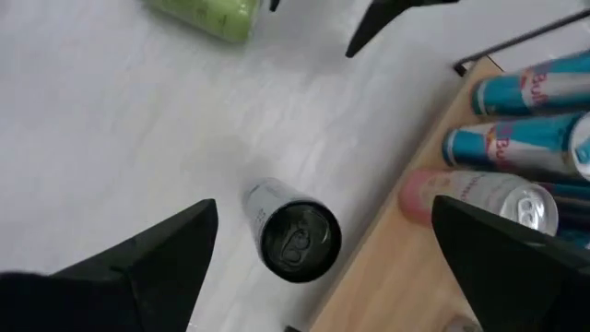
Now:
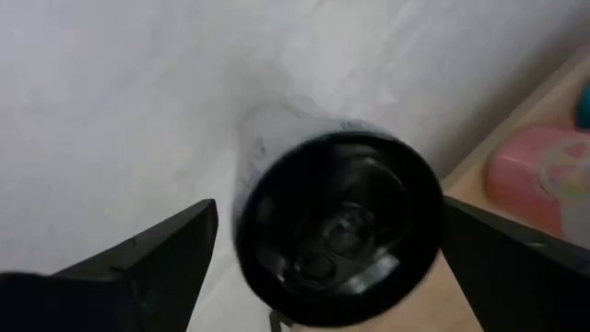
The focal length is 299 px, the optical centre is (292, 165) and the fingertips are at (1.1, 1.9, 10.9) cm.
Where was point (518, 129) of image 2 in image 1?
[413, 171]
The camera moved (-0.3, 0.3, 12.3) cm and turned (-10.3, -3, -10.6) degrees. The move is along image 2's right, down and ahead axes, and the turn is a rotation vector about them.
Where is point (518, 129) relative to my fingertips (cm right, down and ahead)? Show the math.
In image 1: (413, 171)
Lens distortion: small
Corrected for the turn = (413, 171) rotated by (10.3, 3, 10.6) degrees = (434, 141)
Parallax in x = 434 - 518 = -84 px
Pixels from centre = 434 - 292 = 142 px
Depth = (focal length * move right - pixels from centre * move ahead) / parallax = (299 * (-0.3) - 142 * 12.3) / (-84) = (-89.7 - 1746.6) / (-84) = -1836.3 / (-84) = 21.9 cm
Right of the camera: about 16.8 cm
Down from the camera: about -2.7 cm
From the fingertips = (right, down, depth) - fingertips = (16.8, -2.7, 21.9) - (1.1, 1.9, 10.9) = (15.7, -4.6, 11.0) cm
Would closing now pinch that exact spot? no
